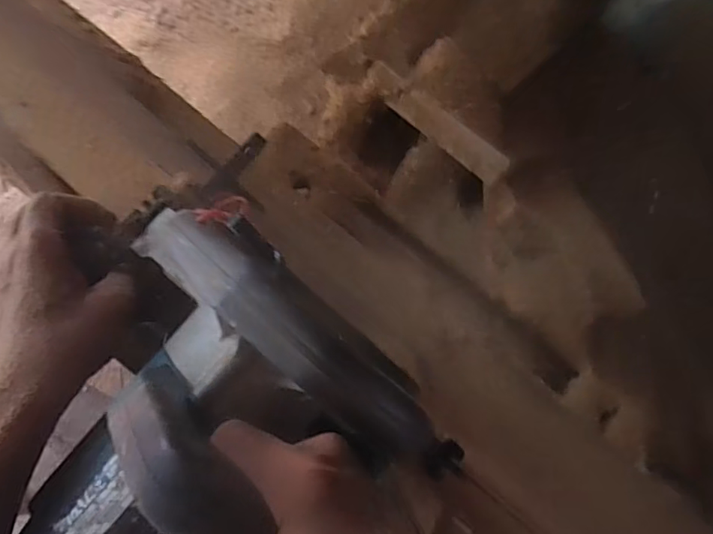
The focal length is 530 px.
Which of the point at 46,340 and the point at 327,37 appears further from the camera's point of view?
the point at 327,37

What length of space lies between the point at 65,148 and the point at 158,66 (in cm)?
80.4

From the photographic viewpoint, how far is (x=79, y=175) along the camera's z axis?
378 mm

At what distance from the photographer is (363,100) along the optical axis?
612 millimetres

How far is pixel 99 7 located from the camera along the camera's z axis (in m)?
1.07

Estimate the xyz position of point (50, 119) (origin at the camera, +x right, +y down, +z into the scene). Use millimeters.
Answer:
(-215, -104, 371)

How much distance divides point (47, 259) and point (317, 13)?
861 millimetres

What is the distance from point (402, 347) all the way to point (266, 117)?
0.76 meters

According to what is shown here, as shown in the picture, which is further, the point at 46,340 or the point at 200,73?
the point at 200,73

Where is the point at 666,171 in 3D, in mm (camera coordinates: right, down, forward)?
(744, -230, 1268)

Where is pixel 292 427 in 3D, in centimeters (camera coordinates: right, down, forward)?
(-3.5, 8.7, 28.7)

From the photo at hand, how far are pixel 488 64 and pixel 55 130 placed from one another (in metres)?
0.55

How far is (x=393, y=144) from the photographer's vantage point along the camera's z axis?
737 millimetres

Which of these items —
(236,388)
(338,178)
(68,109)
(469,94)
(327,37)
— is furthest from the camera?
(327,37)

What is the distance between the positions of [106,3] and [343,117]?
0.77 m

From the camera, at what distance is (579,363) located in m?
0.58

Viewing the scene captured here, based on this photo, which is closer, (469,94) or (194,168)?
(194,168)

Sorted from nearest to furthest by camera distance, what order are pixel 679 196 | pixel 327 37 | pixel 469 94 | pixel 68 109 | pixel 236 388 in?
pixel 236 388
pixel 68 109
pixel 469 94
pixel 327 37
pixel 679 196

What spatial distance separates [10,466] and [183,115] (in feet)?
1.02

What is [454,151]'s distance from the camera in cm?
58.5

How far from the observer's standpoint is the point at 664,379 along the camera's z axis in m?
1.39

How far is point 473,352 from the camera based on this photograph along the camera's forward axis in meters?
0.54

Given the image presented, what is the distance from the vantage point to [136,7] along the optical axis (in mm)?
1074
